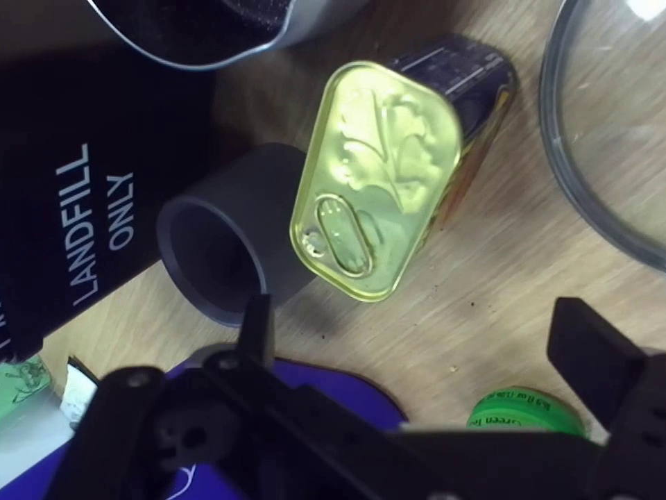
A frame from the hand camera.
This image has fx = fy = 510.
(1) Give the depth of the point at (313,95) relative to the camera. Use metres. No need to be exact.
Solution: approximately 0.29 metres
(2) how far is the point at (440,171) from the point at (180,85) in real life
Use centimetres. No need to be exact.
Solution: approximately 19 centimetres
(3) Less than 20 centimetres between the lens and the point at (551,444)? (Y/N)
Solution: Y
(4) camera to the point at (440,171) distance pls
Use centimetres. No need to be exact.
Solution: approximately 17 centimetres
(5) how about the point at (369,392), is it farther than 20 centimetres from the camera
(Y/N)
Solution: Y
